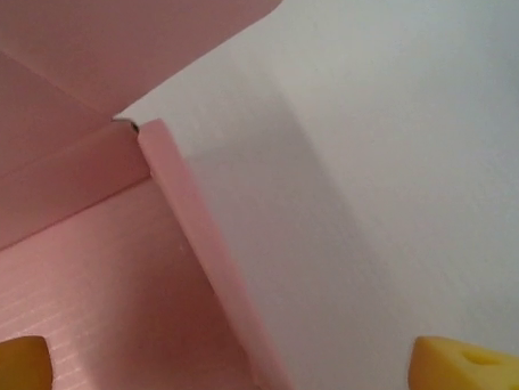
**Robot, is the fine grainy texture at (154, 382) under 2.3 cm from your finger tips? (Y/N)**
N

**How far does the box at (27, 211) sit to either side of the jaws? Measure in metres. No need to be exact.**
left 0.05 m

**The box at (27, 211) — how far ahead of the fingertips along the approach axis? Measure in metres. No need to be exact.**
0.02 m

